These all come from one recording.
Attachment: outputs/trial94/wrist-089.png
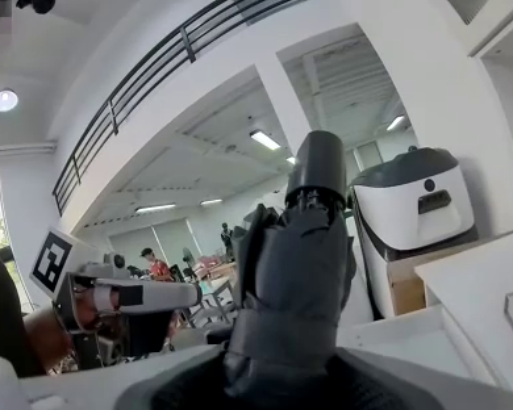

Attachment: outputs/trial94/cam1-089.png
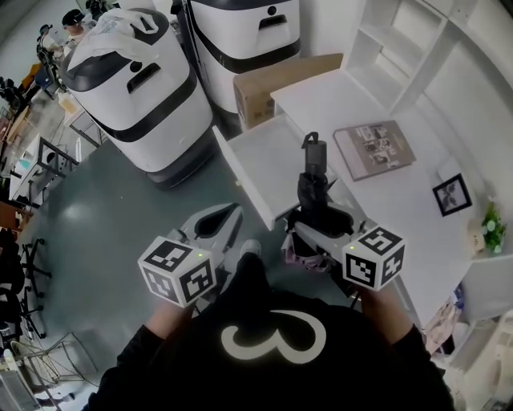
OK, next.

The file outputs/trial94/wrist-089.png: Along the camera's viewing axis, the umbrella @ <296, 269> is 0.09 meters out.
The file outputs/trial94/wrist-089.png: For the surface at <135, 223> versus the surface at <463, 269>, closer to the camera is the surface at <463, 269>.
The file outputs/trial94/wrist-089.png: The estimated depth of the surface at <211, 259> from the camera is 5.20 meters.
